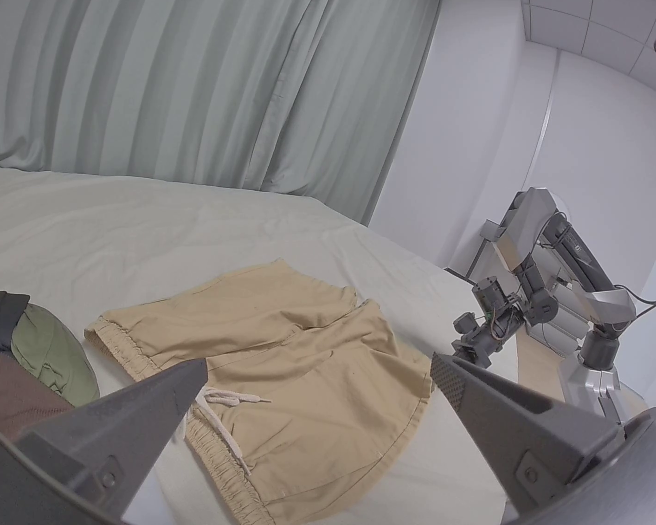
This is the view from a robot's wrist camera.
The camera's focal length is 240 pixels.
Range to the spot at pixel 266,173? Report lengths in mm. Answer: 1428 mm
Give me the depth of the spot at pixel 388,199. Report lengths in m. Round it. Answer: 2.26 m
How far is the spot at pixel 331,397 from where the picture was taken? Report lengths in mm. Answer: 314 mm
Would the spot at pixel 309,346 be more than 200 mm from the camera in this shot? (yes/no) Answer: Yes
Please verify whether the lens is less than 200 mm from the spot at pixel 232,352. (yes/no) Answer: No
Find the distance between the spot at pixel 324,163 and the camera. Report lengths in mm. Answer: 1661 mm
